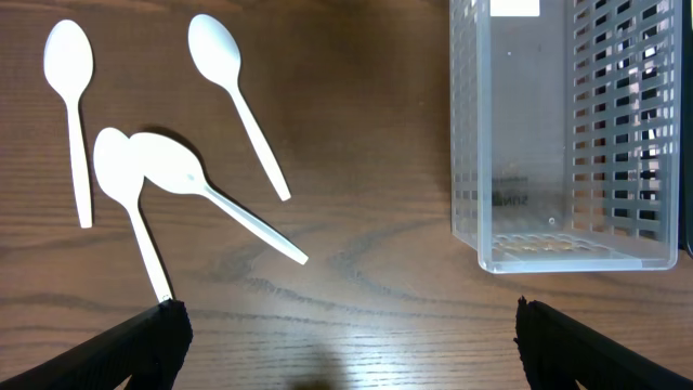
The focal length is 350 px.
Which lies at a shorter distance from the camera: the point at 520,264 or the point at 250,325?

the point at 520,264

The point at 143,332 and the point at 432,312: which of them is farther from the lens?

the point at 432,312

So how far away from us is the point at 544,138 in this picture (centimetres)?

30.5 cm

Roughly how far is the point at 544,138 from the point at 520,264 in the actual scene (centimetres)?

14.5 cm

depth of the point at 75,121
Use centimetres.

28.2 cm

